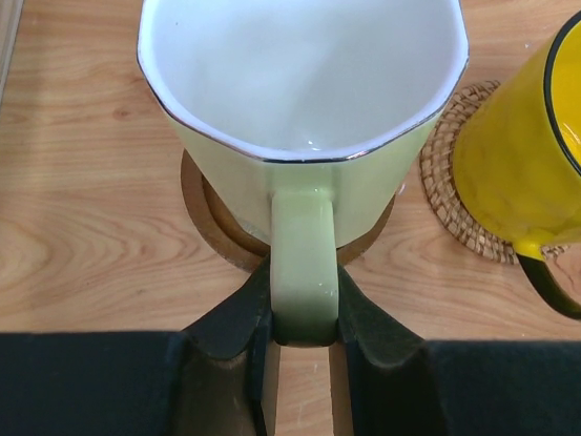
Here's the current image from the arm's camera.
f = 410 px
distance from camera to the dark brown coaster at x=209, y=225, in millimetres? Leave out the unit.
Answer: 210
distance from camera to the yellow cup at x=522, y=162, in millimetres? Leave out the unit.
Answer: 154
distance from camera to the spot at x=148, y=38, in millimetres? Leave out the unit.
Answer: 103
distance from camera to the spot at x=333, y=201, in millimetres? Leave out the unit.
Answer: 120
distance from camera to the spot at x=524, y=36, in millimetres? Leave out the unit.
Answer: 246
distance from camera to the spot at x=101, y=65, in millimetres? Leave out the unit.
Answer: 224
